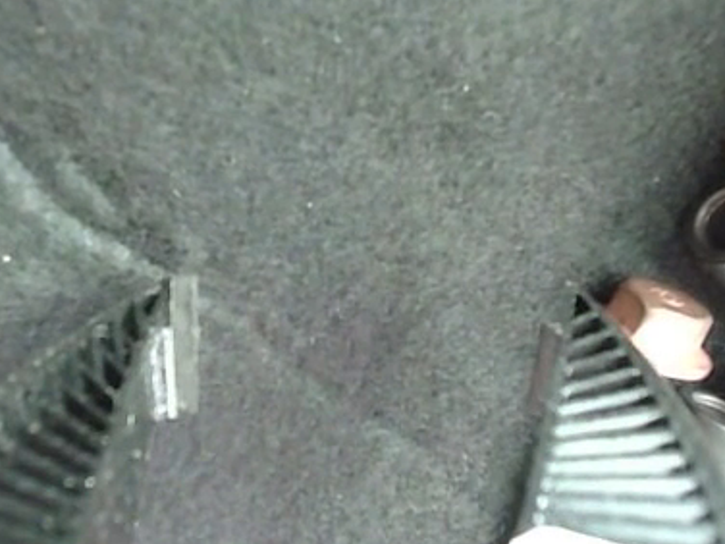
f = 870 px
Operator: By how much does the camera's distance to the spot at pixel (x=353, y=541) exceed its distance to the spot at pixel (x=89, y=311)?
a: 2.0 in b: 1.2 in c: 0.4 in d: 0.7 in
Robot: b
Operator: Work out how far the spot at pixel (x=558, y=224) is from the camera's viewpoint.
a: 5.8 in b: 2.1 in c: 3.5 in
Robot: a
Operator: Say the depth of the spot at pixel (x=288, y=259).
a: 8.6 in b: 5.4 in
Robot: b
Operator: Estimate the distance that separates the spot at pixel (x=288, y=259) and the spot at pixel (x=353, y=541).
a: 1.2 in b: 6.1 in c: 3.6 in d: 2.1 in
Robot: d
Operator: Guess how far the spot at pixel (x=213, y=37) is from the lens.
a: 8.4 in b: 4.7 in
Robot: b
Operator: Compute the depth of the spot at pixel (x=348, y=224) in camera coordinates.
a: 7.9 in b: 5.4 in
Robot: b
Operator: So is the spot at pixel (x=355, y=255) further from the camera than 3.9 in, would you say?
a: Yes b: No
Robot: a
